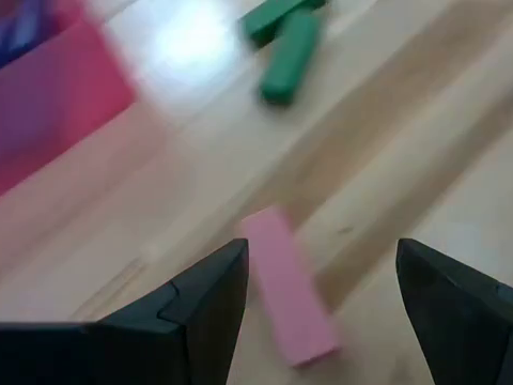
From where the fingers are now, what move reaches the loose pink block? Give all three directions. In cm, please. Answer: Left: 1 centimetre, down: 4 centimetres, forward: 4 centimetres.
